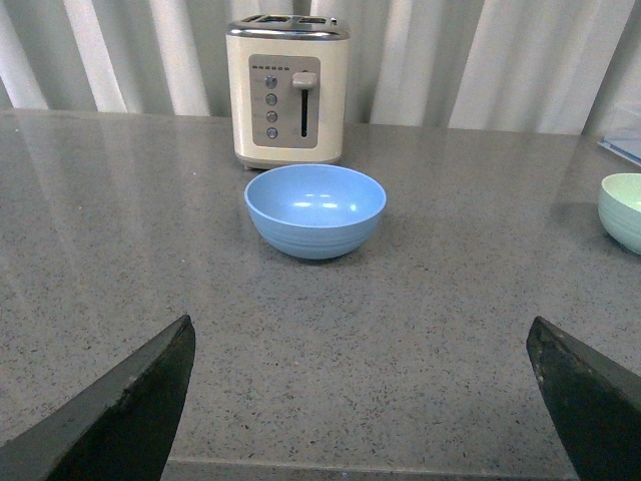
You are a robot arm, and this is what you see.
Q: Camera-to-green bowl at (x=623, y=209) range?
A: The camera is 15.3 in from the green bowl at (x=623, y=209).
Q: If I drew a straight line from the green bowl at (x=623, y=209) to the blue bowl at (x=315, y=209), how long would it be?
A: About 12.1 in, straight-line.
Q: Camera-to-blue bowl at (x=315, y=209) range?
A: Approximately 17.4 in.
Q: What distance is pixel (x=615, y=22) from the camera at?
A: 26.4 in, roughly.
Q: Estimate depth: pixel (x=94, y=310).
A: The depth is 12.3 in.
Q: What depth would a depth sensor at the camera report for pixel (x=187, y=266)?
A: It's 14.5 in away.
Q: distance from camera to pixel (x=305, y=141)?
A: Close to 20.2 in.
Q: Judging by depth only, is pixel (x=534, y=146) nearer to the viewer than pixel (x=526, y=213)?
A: no
